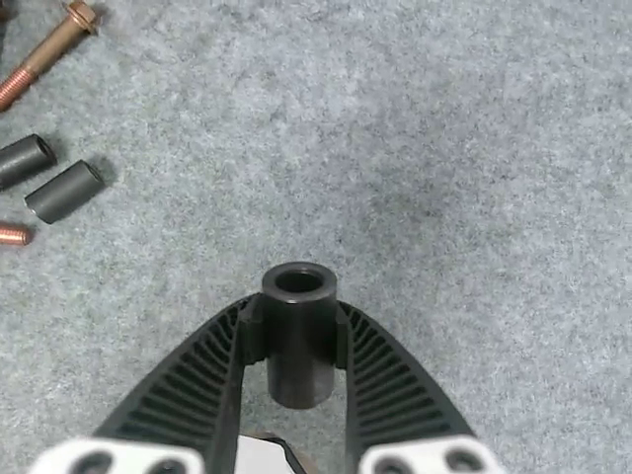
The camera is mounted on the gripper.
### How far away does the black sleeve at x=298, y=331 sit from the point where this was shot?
118 mm

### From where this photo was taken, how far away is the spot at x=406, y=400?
90 mm

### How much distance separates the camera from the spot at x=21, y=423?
228 mm

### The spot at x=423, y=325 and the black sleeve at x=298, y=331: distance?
165 mm

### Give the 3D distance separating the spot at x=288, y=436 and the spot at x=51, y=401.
126 mm

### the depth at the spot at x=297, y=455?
248 mm

